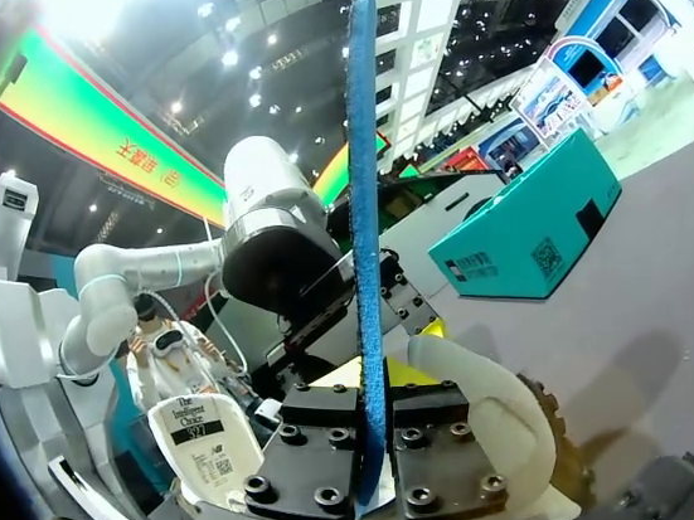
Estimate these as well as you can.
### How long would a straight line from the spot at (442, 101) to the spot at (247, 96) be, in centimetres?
567.0 cm

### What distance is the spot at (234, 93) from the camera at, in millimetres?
4742 mm

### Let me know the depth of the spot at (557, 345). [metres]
0.181 m

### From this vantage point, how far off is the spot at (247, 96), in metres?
4.951 m

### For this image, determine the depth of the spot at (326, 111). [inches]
252.5 in

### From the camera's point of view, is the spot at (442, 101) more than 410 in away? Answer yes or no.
no

